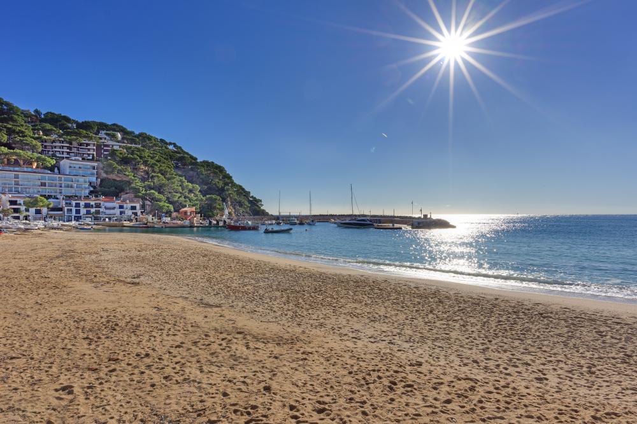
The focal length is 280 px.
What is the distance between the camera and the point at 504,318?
10.1 meters

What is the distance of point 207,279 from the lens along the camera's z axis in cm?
1527

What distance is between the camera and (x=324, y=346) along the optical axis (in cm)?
720

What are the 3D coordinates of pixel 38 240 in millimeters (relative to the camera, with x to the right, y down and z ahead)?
(-30125, 3119, 30328)

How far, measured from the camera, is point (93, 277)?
45.8 feet

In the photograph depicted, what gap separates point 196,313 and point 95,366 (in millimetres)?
3727

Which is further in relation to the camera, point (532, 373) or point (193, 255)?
point (193, 255)

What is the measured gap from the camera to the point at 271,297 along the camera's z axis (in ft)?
39.6

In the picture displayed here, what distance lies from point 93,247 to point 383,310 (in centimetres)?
2781

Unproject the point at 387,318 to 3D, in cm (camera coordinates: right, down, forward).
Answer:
(240, 369, 980)

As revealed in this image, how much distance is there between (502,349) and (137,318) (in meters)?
10.5

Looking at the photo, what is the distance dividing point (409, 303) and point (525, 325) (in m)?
3.83

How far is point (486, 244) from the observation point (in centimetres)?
4678

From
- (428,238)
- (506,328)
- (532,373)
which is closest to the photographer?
(532,373)

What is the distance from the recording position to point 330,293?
13.0m

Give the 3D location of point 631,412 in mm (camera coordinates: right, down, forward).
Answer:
(5485, 3521, 4938)

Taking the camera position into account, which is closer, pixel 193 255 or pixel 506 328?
pixel 506 328

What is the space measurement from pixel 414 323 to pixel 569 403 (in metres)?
4.39

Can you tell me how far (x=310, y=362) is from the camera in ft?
20.7

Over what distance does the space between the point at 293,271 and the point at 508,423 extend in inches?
575

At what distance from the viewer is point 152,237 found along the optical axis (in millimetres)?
42719

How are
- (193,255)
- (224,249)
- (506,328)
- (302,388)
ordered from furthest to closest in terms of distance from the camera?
(224,249) → (193,255) → (506,328) → (302,388)

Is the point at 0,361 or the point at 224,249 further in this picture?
the point at 224,249
